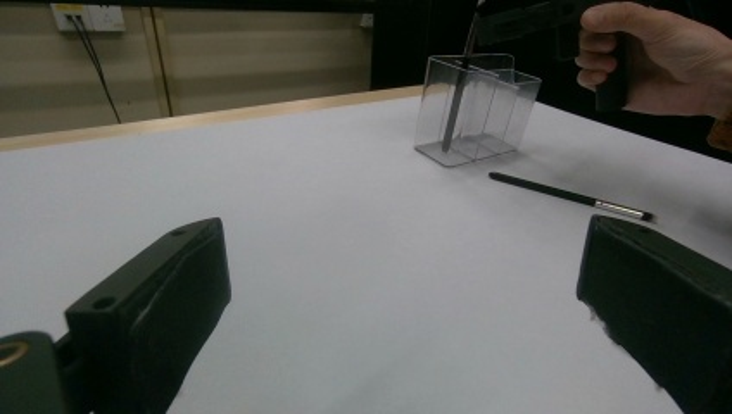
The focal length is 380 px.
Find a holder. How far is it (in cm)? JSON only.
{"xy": [473, 121], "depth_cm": 37.8}
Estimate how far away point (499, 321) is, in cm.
22.4
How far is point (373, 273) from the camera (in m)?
0.248
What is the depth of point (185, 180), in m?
0.321
